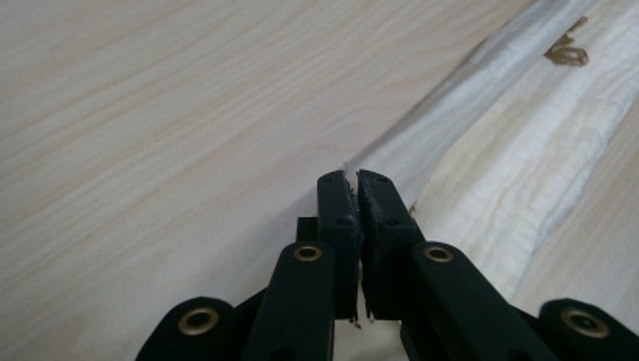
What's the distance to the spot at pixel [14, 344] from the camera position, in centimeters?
around 13.7 cm
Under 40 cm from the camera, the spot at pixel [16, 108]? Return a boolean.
true
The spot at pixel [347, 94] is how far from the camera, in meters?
around 0.200 m
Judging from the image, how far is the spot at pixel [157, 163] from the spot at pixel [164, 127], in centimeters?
around 2.3 cm
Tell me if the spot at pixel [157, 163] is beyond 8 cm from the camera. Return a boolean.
true
